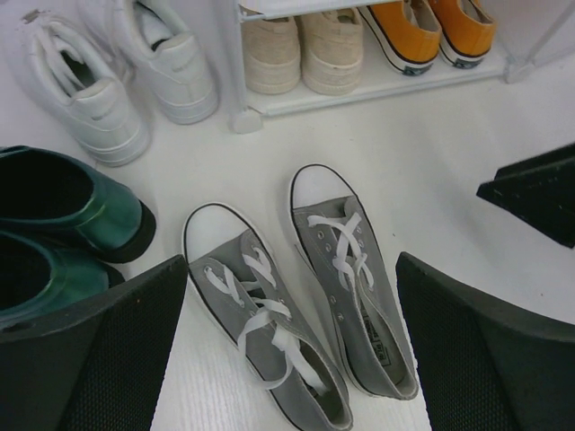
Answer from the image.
Should a hand pushing the green shoe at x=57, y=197 toward the gripper rest on its right side, camera's view?
(A) no (B) yes
A
Seen from the camera, would moving rightward make the gripper's sideways miss of the green shoe worse?
(A) yes (B) no
A
If paint floods the photo upward from the bottom, does the sneaker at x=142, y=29 stay clear of it longer than the green shoe?
(A) yes (B) no
A
